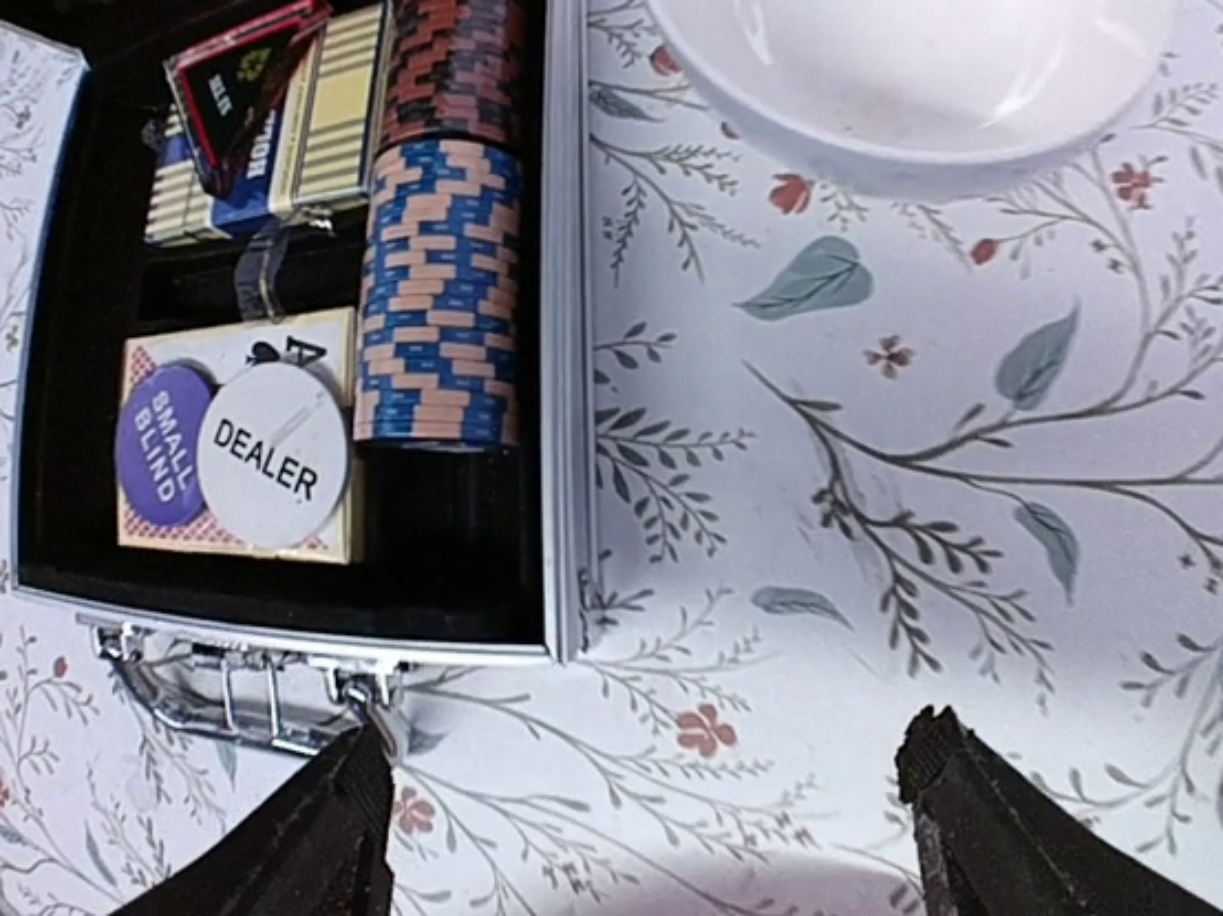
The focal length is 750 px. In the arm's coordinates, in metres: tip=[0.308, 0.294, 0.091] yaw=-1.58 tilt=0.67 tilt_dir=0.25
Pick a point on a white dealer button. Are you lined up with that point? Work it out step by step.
White dealer button: at (272, 451)
Where the gripper would land, going straight down: (716, 665)
Error right in the picture ≈ -0.103 m
Error up in the picture ≈ 0.053 m
Picture right, in the arm's axes = (cos(yaw), sin(yaw)) = (cos(-1.58), sin(-1.58)) = (-0.009, -1.000)
Picture up, in the arm's axes = (-sin(yaw), cos(yaw)) = (1.000, -0.009)
Move = error right × picture right + error up × picture up = -0.103 × (-0.009, -1.000) + 0.053 × (1.000, -0.009) = (0.054, 0.103) m
Goal = tip + move = (0.308, 0.294) + (0.054, 0.103) = (0.362, 0.397) m
Distance to move = √(0.054² + 0.103²) = 0.116 m
Lined up (within 0.02 m)? 0.116 ≥ 0.02, so no
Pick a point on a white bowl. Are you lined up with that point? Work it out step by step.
White bowl: at (921, 27)
Where the gripper would land, going straight down: (716, 665)
Error right in the picture ≈ 0.067 m
Error up in the picture ≈ 0.160 m
Picture right, in the arm's axes = (cos(yaw), sin(yaw)) = (cos(-1.58), sin(-1.58)) = (-0.009, -1.000)
Picture up, in the arm's axes = (-sin(yaw), cos(yaw)) = (1.000, -0.009)
Move = error right × picture right + error up × picture up = 0.067 × (-0.009, -1.000) + 0.160 × (1.000, -0.009) = (0.159, -0.068) m
Goal = tip + move = (0.308, 0.294) + (0.159, -0.068) = (0.467, 0.226) m
Distance to move = √(0.159² + (-0.068)²) = 0.173 m
Lined up (within 0.02 m)? 0.173 ≥ 0.02, so no
